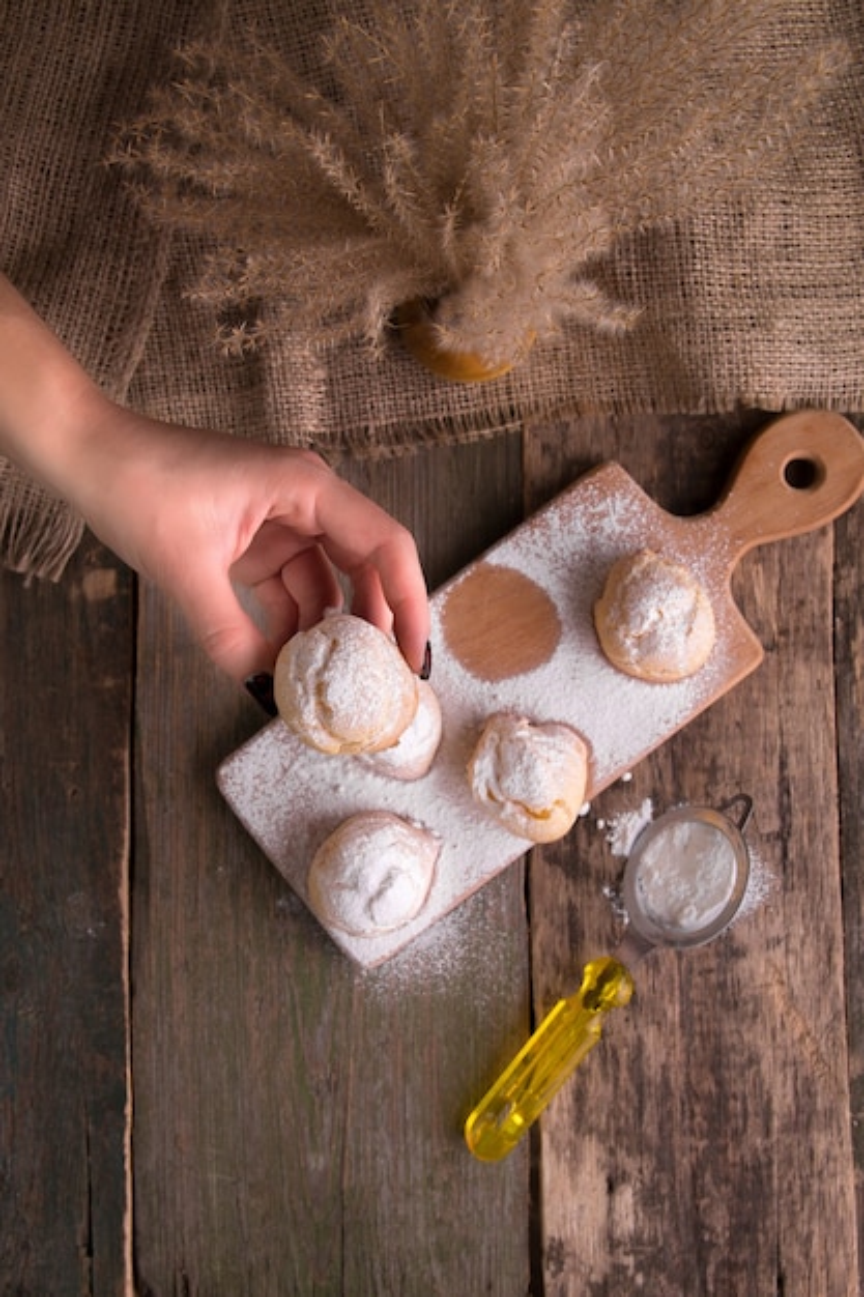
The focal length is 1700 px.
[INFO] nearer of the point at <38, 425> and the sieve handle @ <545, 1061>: the point at <38, 425>
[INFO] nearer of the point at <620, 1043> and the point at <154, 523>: the point at <154, 523>
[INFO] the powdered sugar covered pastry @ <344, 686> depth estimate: 689 millimetres
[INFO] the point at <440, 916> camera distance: 772 millimetres
